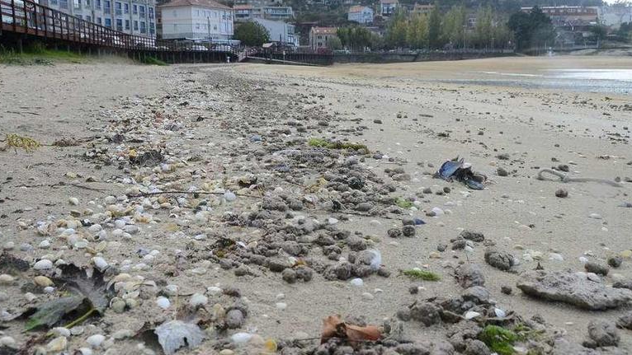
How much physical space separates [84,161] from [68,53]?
24.1 metres

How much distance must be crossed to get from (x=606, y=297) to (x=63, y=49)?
29326 mm

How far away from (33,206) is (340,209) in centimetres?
211

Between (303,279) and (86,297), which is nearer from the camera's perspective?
(86,297)

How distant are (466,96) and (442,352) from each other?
16.5m

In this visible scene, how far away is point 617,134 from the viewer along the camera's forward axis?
30.6 feet

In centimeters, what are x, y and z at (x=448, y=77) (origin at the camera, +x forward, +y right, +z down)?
(3626, 831, -631)

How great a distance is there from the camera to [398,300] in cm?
285

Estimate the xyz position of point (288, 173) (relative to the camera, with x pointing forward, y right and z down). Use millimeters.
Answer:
(5317, -254, -38)

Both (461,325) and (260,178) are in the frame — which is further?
(260,178)

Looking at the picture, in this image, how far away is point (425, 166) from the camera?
5942 mm

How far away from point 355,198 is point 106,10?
3266 inches

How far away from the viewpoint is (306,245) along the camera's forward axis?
3.54 meters

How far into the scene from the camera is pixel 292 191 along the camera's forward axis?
4.76m

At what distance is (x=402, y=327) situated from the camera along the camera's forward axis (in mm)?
2477

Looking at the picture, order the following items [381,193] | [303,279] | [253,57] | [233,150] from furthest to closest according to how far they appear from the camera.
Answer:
[253,57], [233,150], [381,193], [303,279]

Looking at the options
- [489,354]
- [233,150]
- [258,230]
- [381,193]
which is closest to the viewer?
[489,354]

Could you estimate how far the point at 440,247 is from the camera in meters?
3.61

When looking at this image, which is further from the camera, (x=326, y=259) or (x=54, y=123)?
(x=54, y=123)

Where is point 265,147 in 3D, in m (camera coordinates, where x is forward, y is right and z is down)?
(6.55, -0.57, -0.34)

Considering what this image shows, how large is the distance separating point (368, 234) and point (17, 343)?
2.19m

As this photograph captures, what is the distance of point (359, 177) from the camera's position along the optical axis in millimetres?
5073

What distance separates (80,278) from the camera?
2.83m
